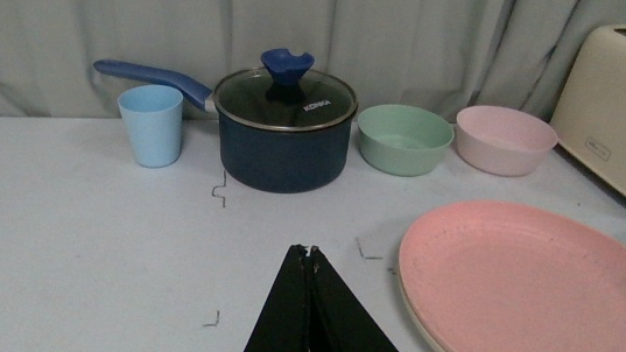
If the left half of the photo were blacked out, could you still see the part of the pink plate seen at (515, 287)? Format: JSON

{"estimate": "yes"}

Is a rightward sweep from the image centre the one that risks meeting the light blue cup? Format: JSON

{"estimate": "no"}

